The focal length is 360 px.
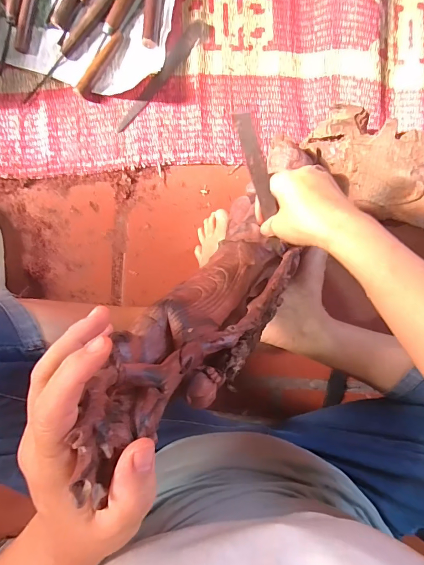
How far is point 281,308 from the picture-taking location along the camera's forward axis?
48.3cm

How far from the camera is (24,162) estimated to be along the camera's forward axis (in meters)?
0.532

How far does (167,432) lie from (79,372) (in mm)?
257

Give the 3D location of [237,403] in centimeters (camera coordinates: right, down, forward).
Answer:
(4.2, 20.1, 59.2)

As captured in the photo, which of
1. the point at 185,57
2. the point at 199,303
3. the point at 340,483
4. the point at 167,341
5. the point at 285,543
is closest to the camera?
the point at 285,543

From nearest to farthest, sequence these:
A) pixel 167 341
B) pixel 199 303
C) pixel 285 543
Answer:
pixel 285 543, pixel 167 341, pixel 199 303

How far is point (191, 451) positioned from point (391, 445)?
0.769 feet

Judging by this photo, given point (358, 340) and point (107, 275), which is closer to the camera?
point (358, 340)

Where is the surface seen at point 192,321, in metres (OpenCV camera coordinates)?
(-0.016, 0.032, 0.296)

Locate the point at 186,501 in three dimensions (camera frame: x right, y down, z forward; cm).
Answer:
(-2.1, 18.2, 29.7)

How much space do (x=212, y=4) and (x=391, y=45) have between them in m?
0.269

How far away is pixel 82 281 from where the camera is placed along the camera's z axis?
22.39 inches

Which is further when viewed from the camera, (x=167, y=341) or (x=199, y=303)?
(x=199, y=303)

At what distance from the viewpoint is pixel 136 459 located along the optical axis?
176 millimetres

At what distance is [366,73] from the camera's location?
52.2 centimetres

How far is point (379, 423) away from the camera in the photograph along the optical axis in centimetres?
43.6

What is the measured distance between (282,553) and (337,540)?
34mm

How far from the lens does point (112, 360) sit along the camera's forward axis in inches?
8.77

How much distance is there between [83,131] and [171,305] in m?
0.372

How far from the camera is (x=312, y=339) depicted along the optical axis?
0.478m

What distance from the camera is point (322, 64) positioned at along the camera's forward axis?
1.732ft

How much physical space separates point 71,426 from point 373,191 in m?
0.456

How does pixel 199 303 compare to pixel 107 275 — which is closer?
pixel 199 303
